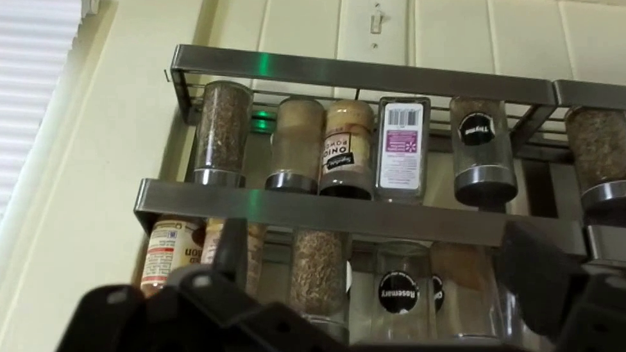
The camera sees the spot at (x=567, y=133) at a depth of 0.420m.
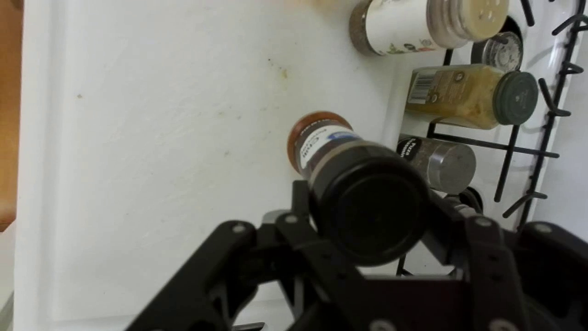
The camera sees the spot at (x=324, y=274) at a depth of 0.088m.
